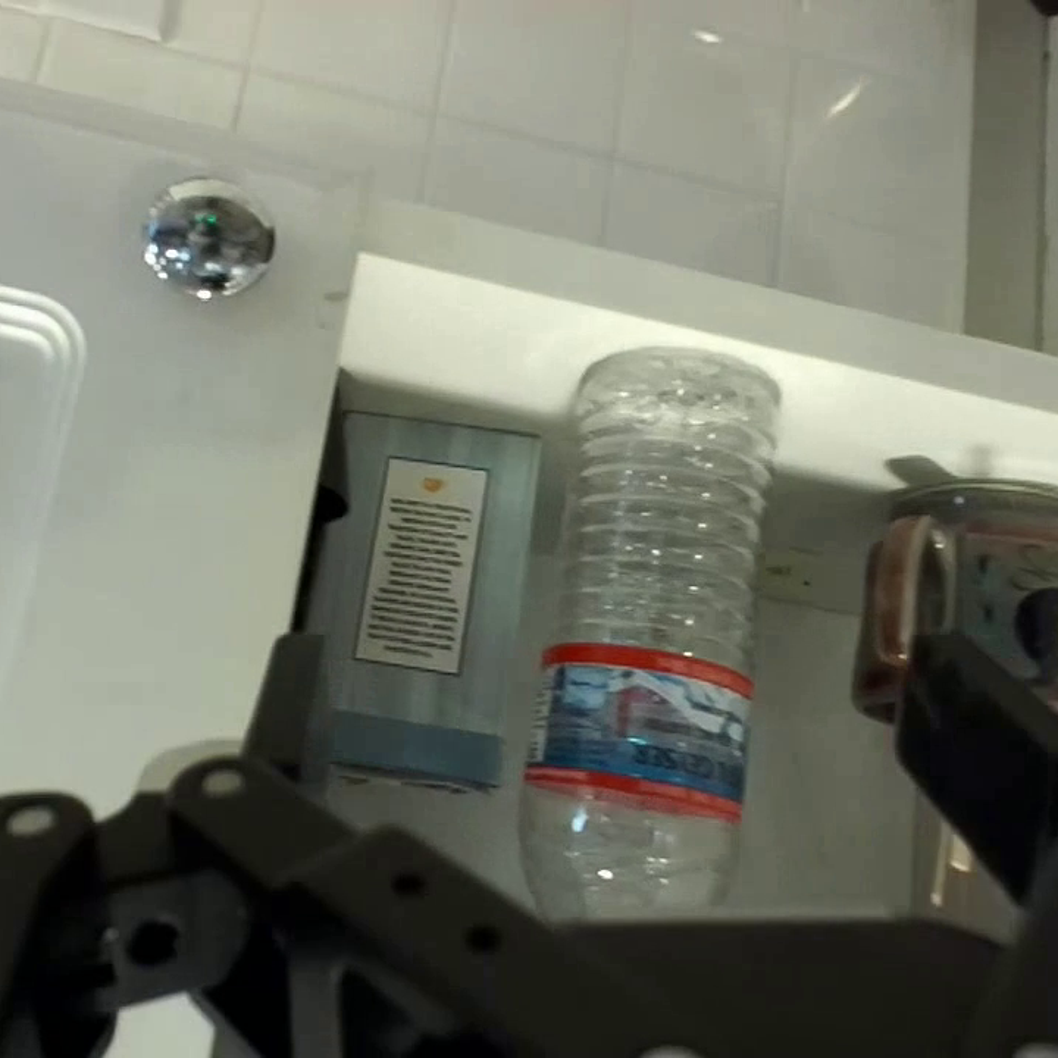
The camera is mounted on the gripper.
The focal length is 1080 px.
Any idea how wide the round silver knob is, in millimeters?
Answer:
About 30 mm, judging by the image.
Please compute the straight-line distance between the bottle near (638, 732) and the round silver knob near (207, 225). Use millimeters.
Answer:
Around 171 mm.
